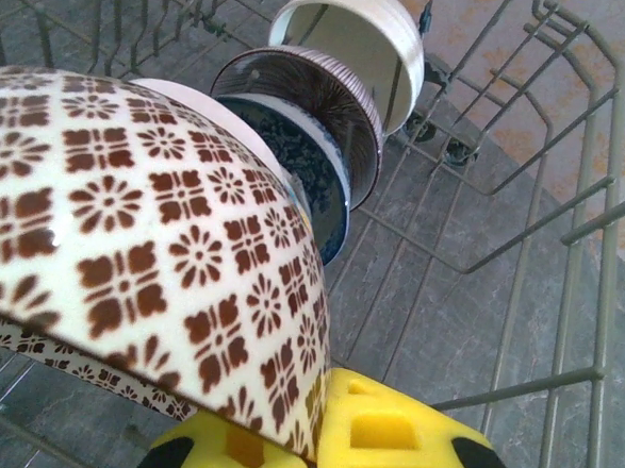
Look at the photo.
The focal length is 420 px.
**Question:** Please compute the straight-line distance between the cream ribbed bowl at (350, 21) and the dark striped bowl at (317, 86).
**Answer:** Approx. 7.0 cm.

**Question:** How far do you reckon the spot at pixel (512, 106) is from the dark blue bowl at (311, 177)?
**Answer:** Approx. 38.7 cm.

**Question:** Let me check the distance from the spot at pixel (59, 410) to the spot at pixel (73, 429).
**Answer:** Approx. 1.4 cm.

